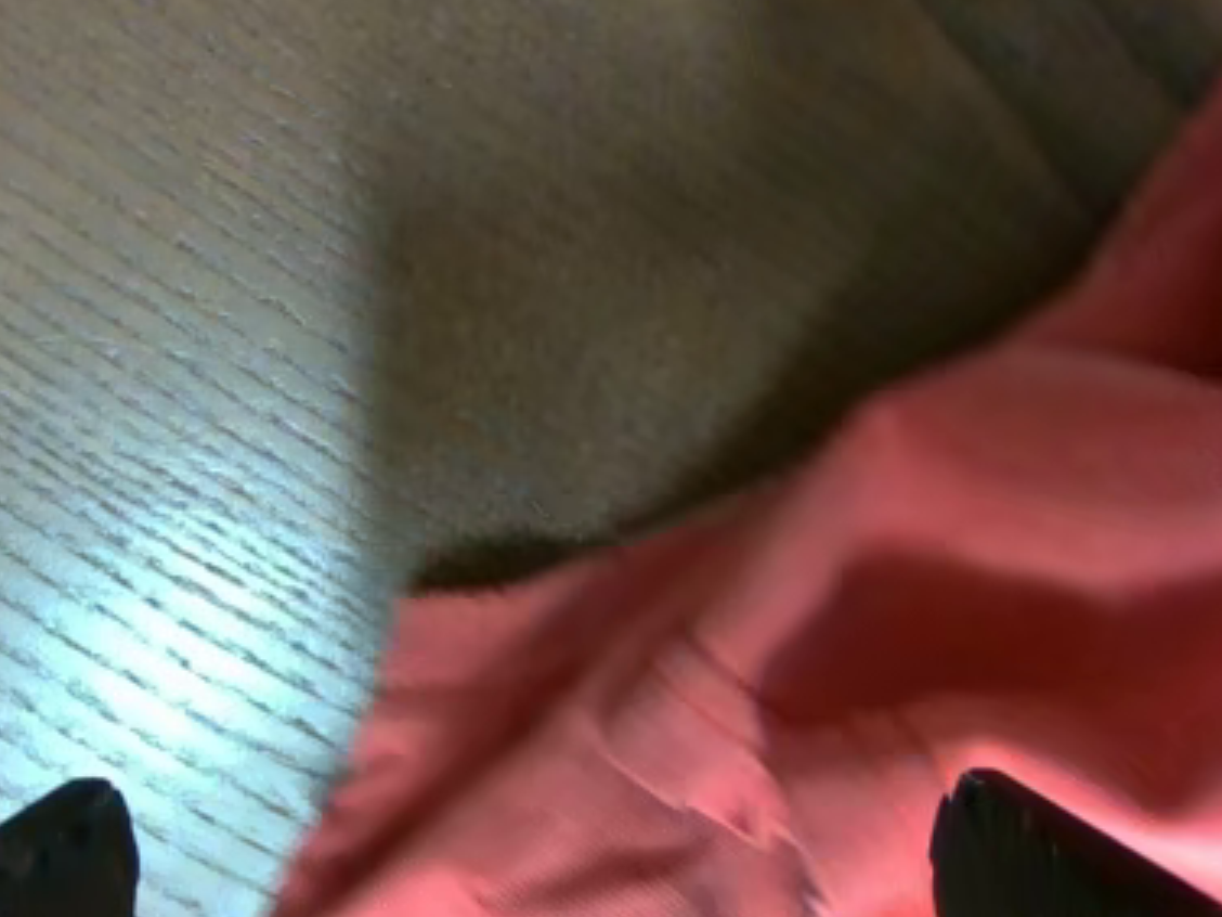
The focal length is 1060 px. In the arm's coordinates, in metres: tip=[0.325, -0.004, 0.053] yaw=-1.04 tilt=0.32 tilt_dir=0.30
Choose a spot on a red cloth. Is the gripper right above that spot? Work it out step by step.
Red cloth: at (1155, 567)
Going straight down, the gripper lands at: (499, 623)
Error right in the picture ~ 0.092 m
Error up in the picture ~ 0.012 m
Picture right, in the arm's axes = (cos(yaw), sin(yaw)) = (cos(-1.04), sin(-1.04)) = (0.506, -0.862)
Picture up, in the arm's axes = (-sin(yaw), cos(yaw)) = (0.862, 0.506)
Move = error right * picture right + error up * picture up = 0.092 * (0.506, -0.862) + 0.012 * (0.862, 0.506) = (0.057, -0.073) m
Target = tip + move = (0.325, -0.004) + (0.057, -0.073) = (0.382, -0.077) m
Length of the move = sqrt(0.057**2 + (-0.073)**2) = 0.093 m
Lined up (within 0.02 m)? 0.093 >= 0.02, so no
